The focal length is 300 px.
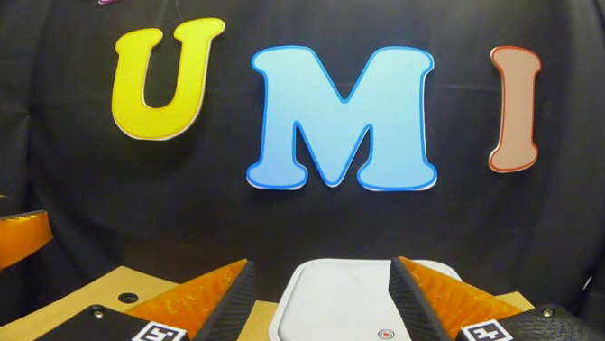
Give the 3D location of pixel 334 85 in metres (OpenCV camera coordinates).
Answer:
(0.058, -0.174, 0.495)

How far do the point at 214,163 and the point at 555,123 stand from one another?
2.499 feet

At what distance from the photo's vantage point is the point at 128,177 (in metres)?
0.59

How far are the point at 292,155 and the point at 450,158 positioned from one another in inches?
11.73

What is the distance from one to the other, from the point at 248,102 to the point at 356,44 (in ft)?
0.79

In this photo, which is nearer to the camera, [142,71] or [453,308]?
[453,308]

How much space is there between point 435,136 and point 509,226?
12.38 inches

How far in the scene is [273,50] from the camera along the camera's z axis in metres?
0.50

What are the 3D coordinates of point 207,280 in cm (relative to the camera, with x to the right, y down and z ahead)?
(-4.6, 6.1, 12.6)

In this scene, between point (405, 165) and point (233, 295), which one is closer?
point (233, 295)

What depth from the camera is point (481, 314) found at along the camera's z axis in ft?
0.27

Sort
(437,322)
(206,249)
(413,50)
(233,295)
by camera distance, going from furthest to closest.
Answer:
(206,249) → (413,50) → (233,295) → (437,322)

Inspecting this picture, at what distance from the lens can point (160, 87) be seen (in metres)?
0.54

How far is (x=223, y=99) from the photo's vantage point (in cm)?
52.8

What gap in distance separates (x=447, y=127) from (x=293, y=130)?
289mm

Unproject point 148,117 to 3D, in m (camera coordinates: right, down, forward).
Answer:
(-0.331, -0.119, 0.539)

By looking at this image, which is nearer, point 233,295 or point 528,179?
point 233,295

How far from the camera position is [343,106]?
485mm

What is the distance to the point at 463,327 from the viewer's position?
2.94 inches

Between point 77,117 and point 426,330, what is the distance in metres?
0.85

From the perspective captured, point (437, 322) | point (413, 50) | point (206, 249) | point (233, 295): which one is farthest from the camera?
point (206, 249)

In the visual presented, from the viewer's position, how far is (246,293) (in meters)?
0.13

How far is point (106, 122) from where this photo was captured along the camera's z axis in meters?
0.58
